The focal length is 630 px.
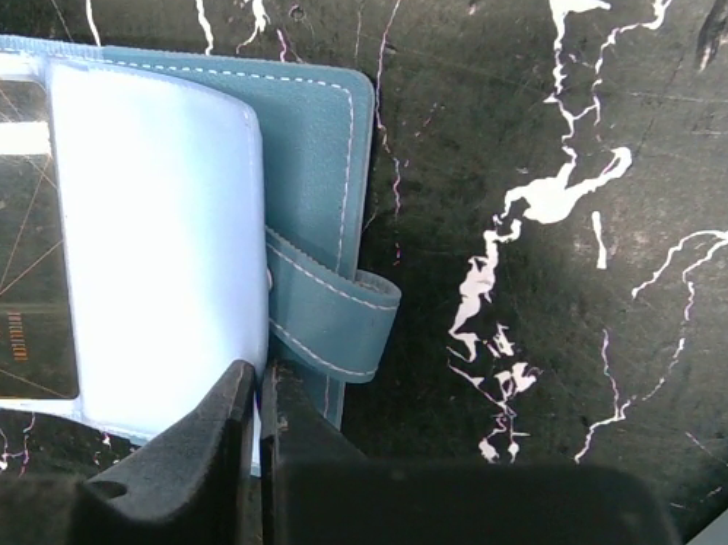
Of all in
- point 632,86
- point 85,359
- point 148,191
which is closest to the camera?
point 632,86

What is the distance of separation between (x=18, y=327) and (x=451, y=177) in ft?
0.374

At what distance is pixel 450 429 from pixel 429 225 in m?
0.049

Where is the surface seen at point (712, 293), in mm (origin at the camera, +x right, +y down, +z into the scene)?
(64, 4, 125)

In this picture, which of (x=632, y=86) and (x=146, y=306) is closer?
(x=632, y=86)

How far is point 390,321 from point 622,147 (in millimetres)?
54

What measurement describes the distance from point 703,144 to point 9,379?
168mm

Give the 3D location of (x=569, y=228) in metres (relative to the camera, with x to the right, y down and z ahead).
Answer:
(0.039, -0.008, 0.126)

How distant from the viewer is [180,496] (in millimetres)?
67

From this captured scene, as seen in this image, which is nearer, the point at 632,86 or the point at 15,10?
the point at 632,86

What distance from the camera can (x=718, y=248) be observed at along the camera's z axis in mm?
122

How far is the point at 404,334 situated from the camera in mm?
142

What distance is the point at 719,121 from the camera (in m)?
0.115

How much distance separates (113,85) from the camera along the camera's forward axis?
12.9 cm

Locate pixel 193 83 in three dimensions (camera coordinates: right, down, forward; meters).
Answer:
(-0.035, -0.038, 0.127)

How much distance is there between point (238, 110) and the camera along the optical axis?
0.407ft

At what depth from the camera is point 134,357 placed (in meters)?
0.155

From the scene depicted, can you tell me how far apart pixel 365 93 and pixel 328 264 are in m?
0.036

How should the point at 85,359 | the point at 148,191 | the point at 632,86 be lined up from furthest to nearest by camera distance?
the point at 85,359 → the point at 148,191 → the point at 632,86

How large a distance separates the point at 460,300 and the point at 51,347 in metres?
0.104

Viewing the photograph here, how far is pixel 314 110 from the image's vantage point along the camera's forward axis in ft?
0.415

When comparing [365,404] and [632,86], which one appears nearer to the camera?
[632,86]

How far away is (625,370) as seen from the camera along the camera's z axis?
5.26 inches
